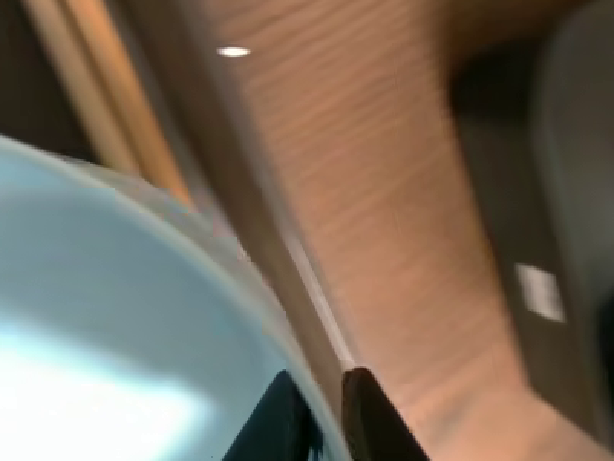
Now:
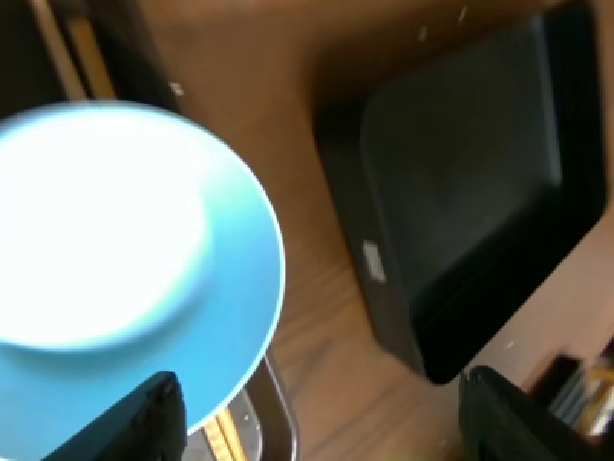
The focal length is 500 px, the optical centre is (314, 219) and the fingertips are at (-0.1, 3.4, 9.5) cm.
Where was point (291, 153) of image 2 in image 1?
[412, 135]
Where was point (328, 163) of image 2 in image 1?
[468, 144]
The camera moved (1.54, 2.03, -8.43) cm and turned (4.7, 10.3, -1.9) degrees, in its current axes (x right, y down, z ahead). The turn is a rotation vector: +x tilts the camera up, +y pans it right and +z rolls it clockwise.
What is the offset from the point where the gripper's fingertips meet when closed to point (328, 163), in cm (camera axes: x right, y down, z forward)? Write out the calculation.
Match in image 1: (468, 144)
Lens distortion: small
Corrected for the turn = (468, 144) rotated by (-4.7, -10.3, 1.9) degrees = (375, 191)
Shift in x = 375 - 328 = 47 px
Pixels from centre = 375 - 314 = 61 px
Depth = (focal length × move right - pixels from centre × move ahead) / shift = (500 × 1.54 - 61 × (-8.43)) / 47 = (770 - (-514.23)) / 47 = 1284.23 / 47 = 27.3 cm
Right of the camera = (x - centre x) × depth / focal length = (328 - 314) × 27.3 / 500 = 0.8 cm
Down from the camera = (y - centre y) × depth / focal length = (163 - 219) × 27.3 / 500 = -3.1 cm
From the fingertips = (right, down, depth) - fingertips = (0.8, -3.1, 27.3) - (-0.1, 3.4, 9.5) = (0.9, -6.5, 17.8) cm
Would closing now pinch that exact spot? no
